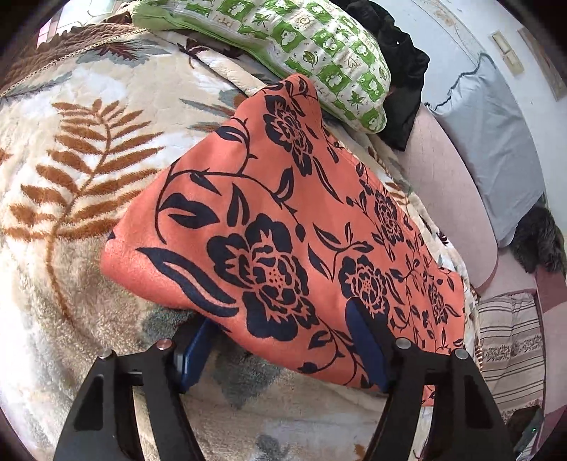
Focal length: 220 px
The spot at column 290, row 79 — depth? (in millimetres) About 180 mm
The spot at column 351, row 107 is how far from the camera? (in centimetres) About 28.1 cm
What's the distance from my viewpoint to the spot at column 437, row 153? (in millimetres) About 394 mm
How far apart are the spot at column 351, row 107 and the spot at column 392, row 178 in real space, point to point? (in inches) About 8.2 in
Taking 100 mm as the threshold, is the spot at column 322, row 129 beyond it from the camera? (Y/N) Y
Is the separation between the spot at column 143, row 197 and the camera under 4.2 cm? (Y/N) N
